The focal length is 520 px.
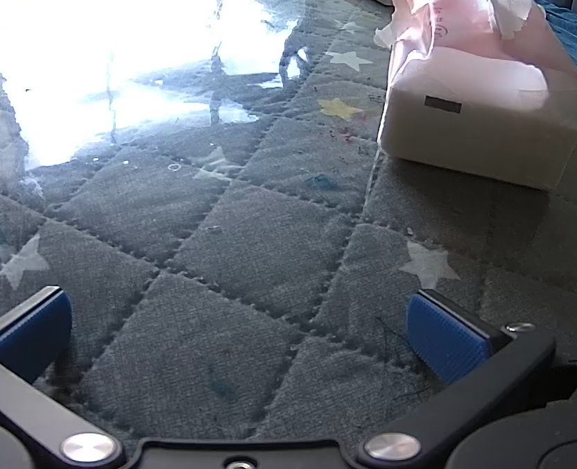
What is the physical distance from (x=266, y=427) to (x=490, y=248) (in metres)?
0.108

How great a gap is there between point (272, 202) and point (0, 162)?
12.4 cm

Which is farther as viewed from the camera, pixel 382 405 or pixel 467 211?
pixel 467 211

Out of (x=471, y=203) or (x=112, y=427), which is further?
(x=471, y=203)

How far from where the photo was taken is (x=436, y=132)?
0.670ft

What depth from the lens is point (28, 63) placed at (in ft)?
0.903

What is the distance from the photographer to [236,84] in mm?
264

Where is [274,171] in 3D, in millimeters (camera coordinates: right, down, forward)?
(-6, -26, 212)

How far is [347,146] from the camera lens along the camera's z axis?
0.229 meters

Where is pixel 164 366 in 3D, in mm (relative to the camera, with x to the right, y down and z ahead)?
(-35, 39, 144)

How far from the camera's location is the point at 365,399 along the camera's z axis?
0.462 ft

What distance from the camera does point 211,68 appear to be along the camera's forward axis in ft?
0.908

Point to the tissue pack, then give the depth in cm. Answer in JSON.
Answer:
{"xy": [481, 122], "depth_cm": 19.4}

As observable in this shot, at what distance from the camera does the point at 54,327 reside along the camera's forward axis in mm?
128

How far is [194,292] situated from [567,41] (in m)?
1.424

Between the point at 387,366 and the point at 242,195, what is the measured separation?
8.8 cm

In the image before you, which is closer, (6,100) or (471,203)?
(471,203)

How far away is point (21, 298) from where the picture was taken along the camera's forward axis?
154 millimetres
